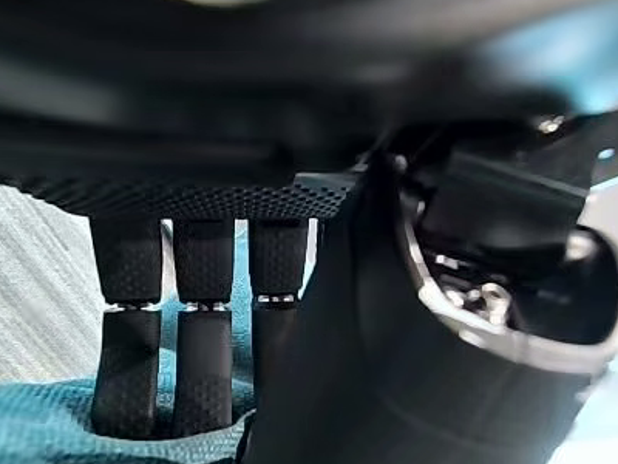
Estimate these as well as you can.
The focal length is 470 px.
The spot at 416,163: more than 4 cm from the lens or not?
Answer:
yes
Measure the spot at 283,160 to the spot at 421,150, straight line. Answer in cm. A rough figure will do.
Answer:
about 2 cm
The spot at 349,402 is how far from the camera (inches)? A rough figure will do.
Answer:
about 2 in
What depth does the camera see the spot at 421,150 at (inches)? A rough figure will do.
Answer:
about 3 in
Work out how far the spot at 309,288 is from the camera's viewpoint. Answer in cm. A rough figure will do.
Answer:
about 7 cm
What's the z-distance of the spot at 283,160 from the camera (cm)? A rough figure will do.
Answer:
about 7 cm
